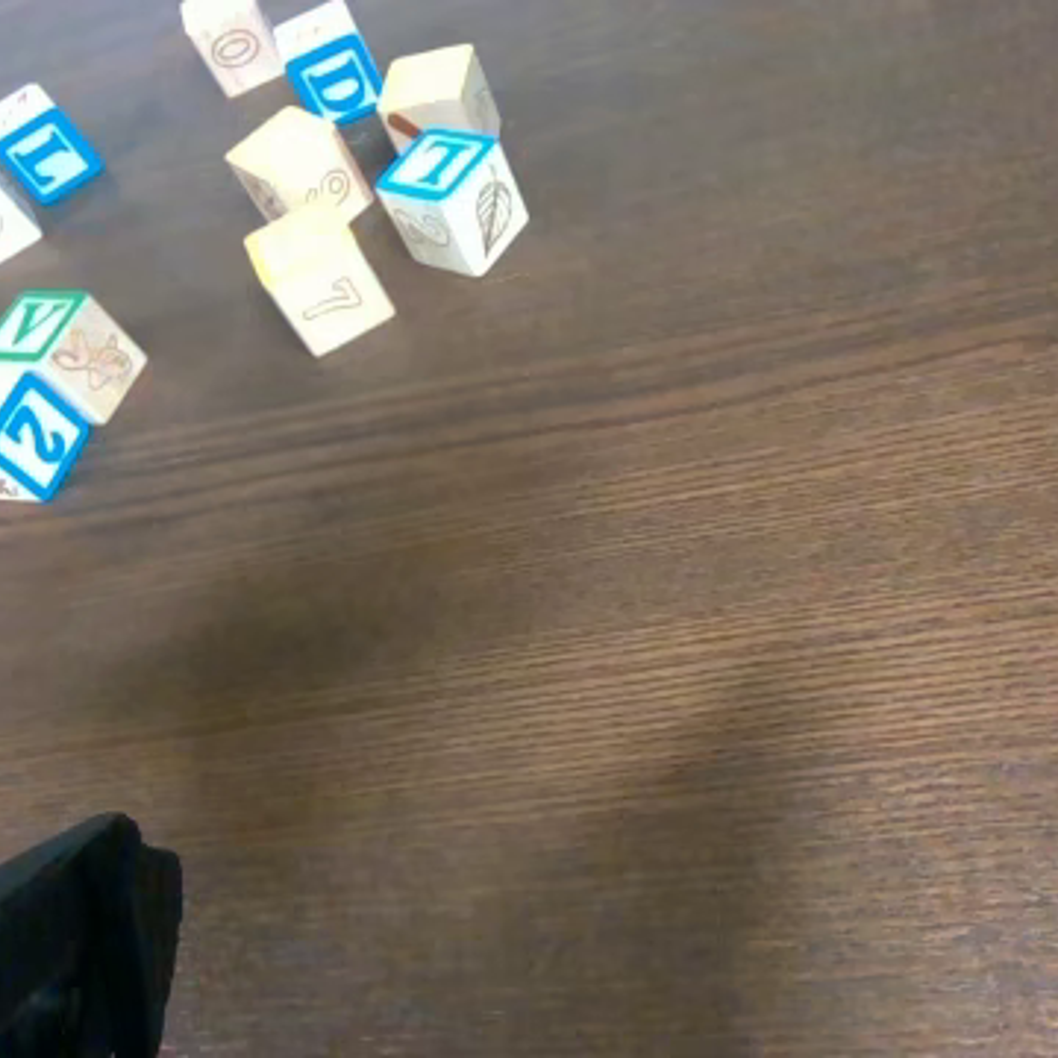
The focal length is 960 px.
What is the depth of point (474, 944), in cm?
19.3
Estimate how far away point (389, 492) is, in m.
0.264
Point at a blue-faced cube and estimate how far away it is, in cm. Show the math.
Position in the image: (24, 127)
Endpoints: (6, 169), (69, 120)
Size in the image = √((69 − 6)² + (169 − 120)²) = 80 px
Physical size ≈ 3.2 cm
Distance = focal length × physical size ÷ size in the image = 960 × 3.2 ÷ 80 = 38.4 cm
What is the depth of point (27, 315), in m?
0.301
